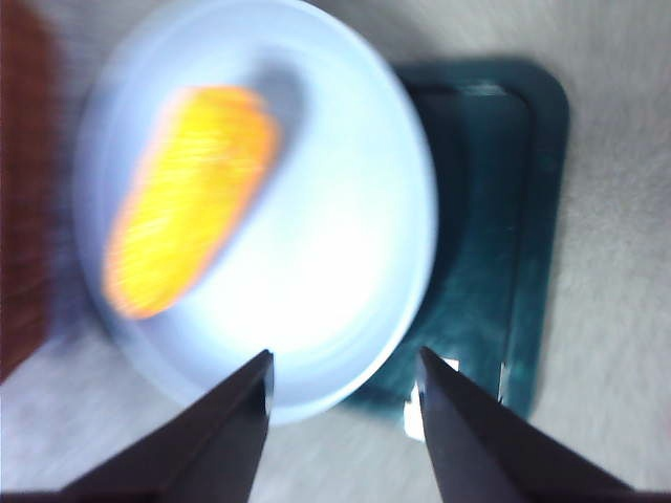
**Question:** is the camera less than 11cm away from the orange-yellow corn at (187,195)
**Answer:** No

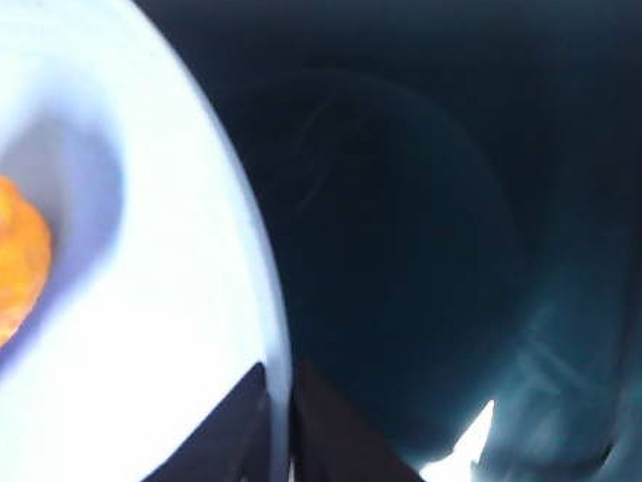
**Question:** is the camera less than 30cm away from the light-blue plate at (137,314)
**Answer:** Yes

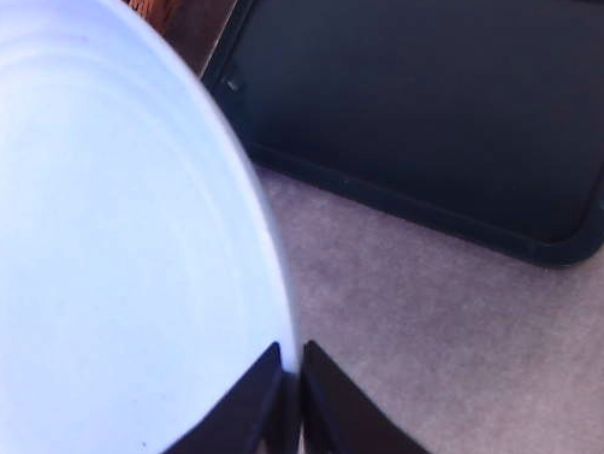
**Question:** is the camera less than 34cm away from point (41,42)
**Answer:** Yes

